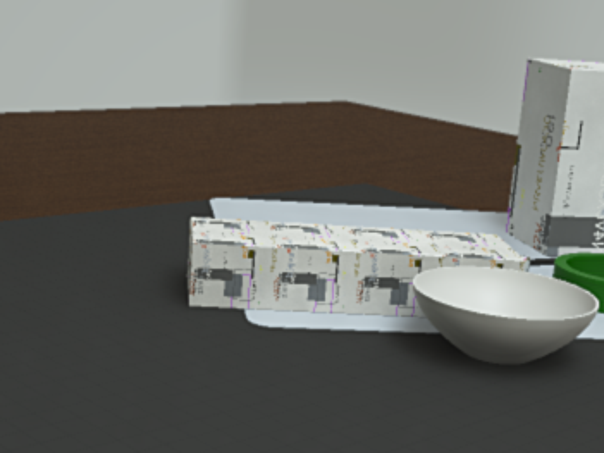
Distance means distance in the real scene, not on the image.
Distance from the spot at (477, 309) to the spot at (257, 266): 14.9 centimetres
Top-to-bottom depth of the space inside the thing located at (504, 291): 3.7 centimetres
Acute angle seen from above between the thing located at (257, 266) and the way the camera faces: 83 deg
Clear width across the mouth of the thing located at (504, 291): 11.2 centimetres
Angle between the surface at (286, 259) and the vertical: 0 deg
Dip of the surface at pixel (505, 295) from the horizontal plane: 53 deg
